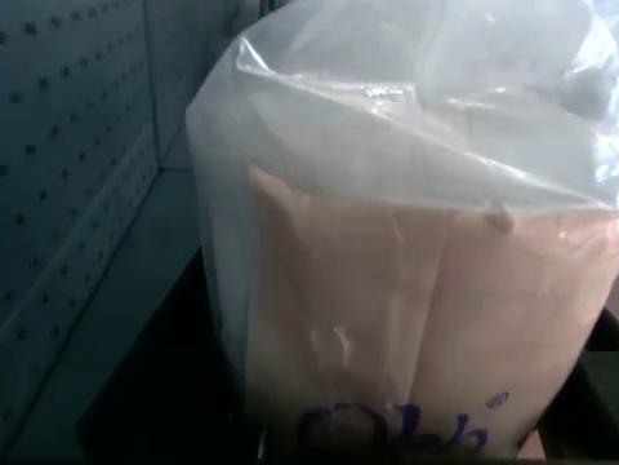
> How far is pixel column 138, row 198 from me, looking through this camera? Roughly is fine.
The depth is 38 centimetres.
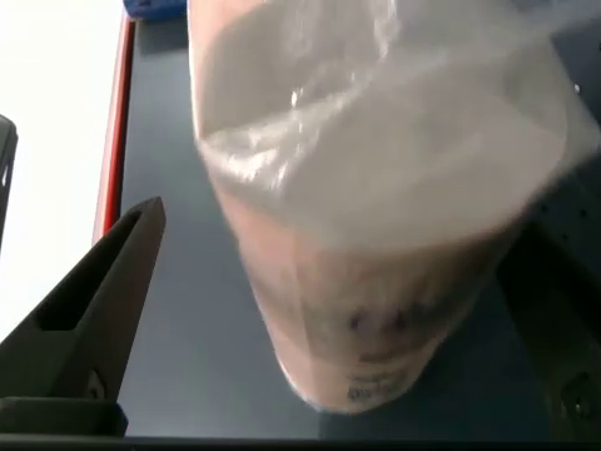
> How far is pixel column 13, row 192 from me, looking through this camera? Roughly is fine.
The depth is 55 centimetres.
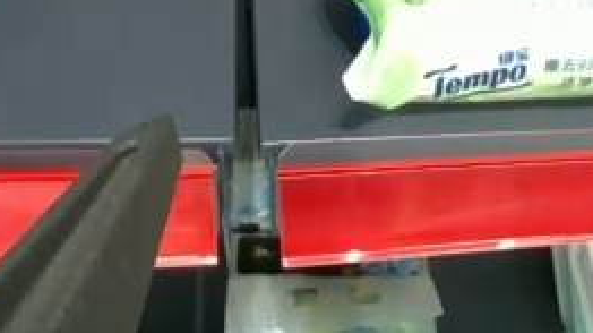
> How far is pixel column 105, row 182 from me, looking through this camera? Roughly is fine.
The depth is 11 centimetres.
